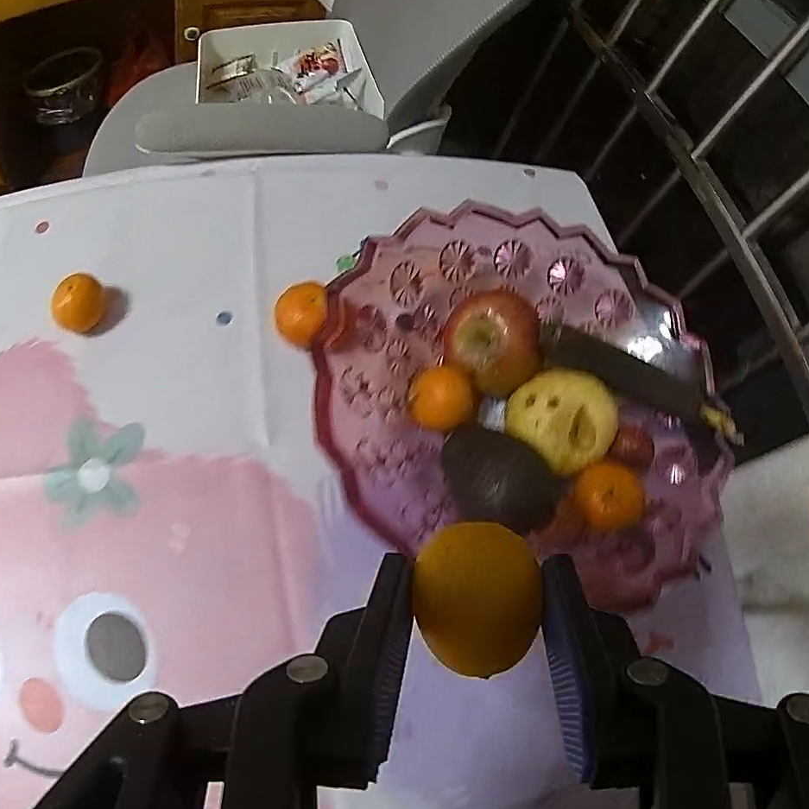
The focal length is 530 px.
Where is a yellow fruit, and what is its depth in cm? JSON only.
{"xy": [561, 408], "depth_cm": 31.0}
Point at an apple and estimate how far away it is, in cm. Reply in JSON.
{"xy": [493, 340], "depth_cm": 31.8}
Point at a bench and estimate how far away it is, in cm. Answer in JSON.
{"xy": [168, 241], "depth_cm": 33.3}
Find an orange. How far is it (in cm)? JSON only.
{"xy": [479, 599], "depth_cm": 10.9}
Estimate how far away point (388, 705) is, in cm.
7.9
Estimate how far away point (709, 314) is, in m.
0.529
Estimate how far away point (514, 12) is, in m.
0.379
